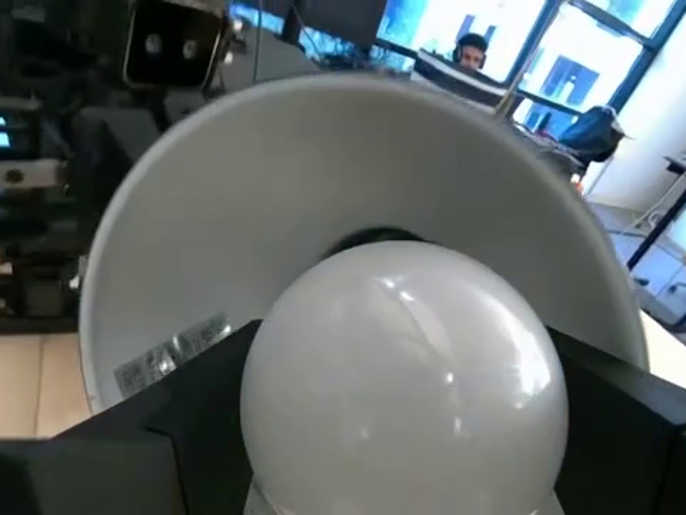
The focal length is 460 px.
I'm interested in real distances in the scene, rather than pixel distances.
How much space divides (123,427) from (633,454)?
70mm

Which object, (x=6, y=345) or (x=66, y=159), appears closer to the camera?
(x=66, y=159)

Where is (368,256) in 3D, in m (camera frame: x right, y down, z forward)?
(0.004, 0.000, 0.081)

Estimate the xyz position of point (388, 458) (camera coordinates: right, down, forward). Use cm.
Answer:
(0.7, 2.9, 6.7)

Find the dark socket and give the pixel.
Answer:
[378,239]

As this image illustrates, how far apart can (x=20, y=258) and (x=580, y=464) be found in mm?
486

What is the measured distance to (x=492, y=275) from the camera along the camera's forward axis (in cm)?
8.1

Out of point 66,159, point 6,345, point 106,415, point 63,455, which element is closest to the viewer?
point 63,455

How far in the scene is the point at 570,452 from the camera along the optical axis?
78 millimetres

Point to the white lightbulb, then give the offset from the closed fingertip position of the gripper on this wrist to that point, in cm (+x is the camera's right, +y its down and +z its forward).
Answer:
(399, 358), offset (-0.4, -0.4, -4.0)

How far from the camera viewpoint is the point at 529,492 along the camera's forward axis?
0.068 metres

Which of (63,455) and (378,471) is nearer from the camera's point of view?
(63,455)

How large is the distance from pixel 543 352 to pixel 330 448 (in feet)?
0.122

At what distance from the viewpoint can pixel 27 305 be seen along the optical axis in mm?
448

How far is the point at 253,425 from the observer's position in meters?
0.074

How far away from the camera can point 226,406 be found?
2.95 inches

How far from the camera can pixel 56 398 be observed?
41.0 cm

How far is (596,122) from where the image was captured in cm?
327.7

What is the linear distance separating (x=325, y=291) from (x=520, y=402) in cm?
3.5
